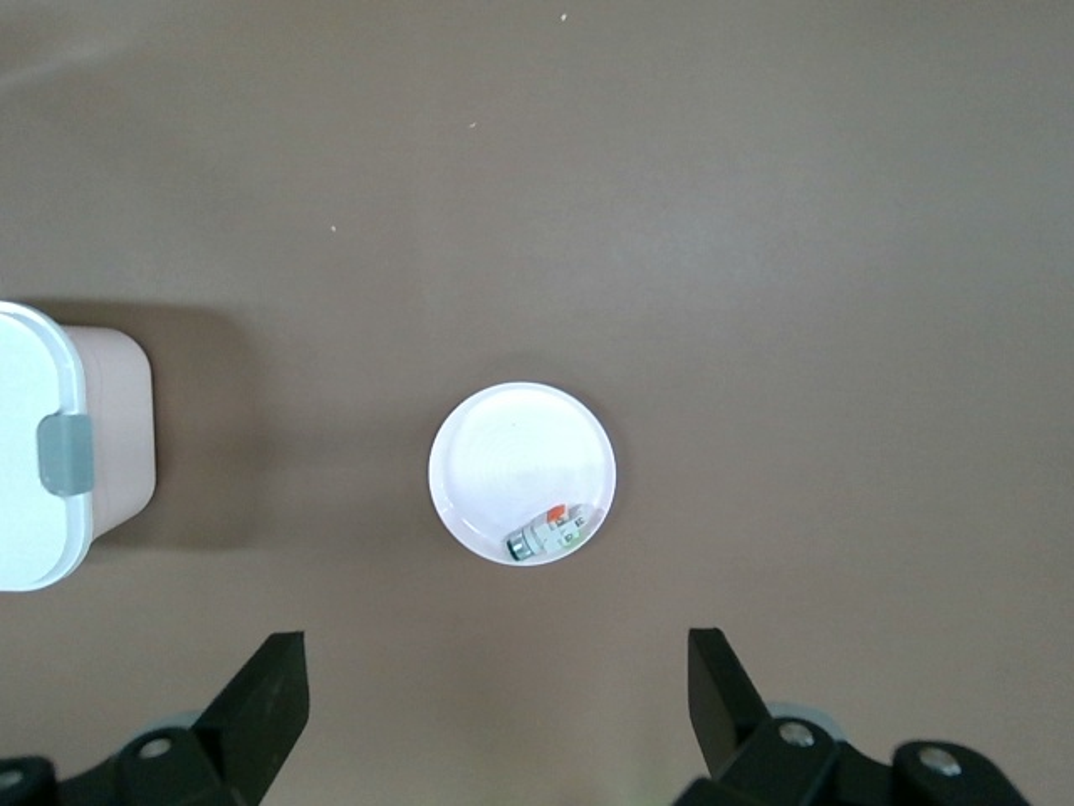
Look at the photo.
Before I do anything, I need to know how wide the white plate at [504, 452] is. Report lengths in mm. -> ~186 mm
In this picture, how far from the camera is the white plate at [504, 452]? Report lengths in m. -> ~0.649 m
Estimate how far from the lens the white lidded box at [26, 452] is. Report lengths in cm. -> ~51.5 cm
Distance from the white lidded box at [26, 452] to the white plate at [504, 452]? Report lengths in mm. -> ~399 mm
